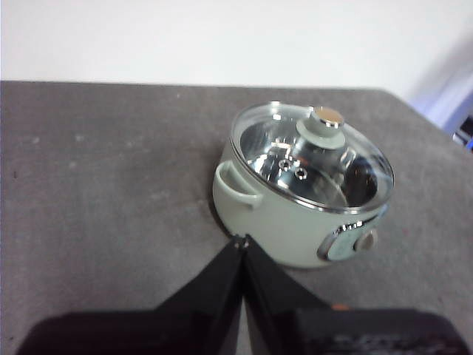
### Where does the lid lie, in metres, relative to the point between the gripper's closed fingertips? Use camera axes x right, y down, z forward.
[0.074, -0.062, 0.427]

